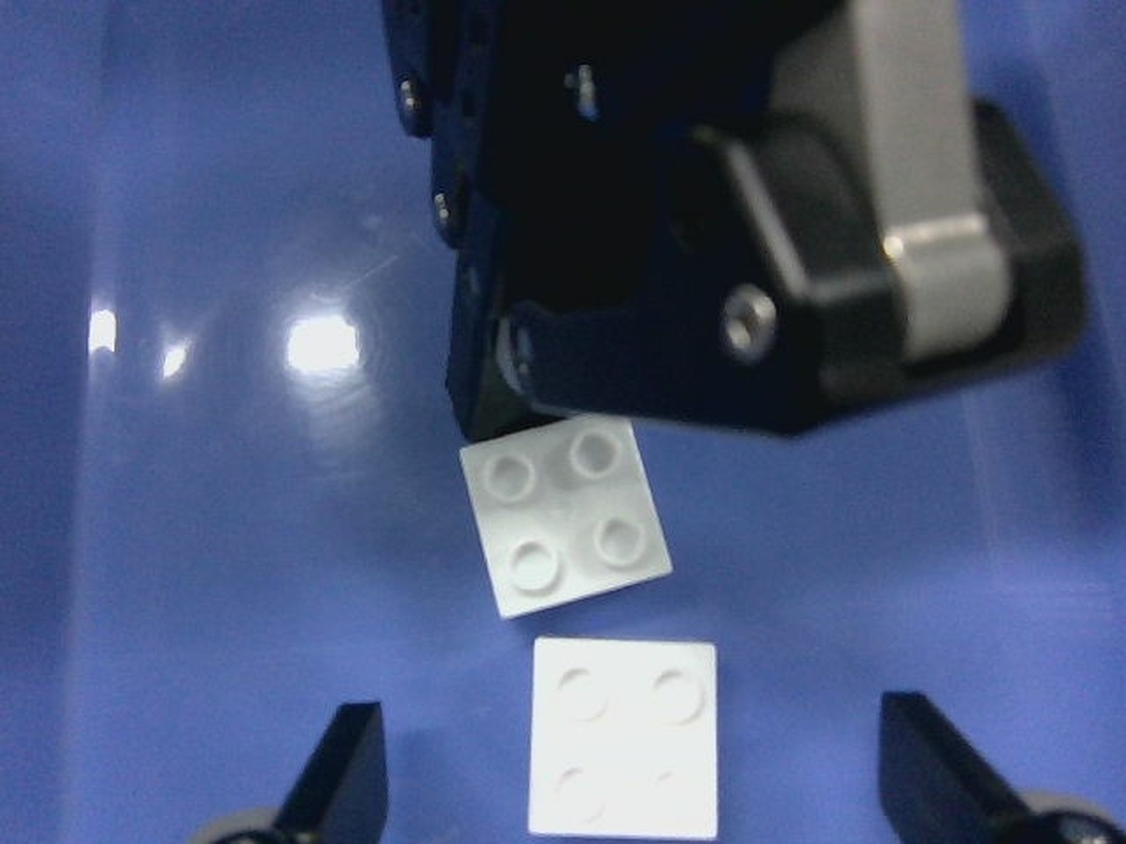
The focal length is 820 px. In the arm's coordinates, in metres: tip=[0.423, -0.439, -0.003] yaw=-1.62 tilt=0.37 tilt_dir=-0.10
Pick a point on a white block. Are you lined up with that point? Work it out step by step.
White block: pixel (623, 711)
Spot straight below the gripper: (626, 716)
Error right in the picture ≈ -0.002 m
Error up in the picture ≈ 0.002 m
Picture right, in the arm's axes = (cos(yaw), sin(yaw)) = (cos(-1.62), sin(-1.62)) = (-0.049, -0.999)
Picture up, in the arm's axes = (-sin(yaw), cos(yaw)) = (0.999, -0.049)
Move = error right × picture right + error up × picture up = -0.002 × (-0.049, -0.999) + 0.002 × (0.999, -0.049) = (0.002, 0.002) m
Goal = tip + move = (0.423, -0.439) + (0.002, 0.002) = (0.425, -0.437) m
Length of the move = √(0.002² + 0.002²) = 0.003 m
Lined up (within 0.02 m)? 0.003 < 0.02, so yes
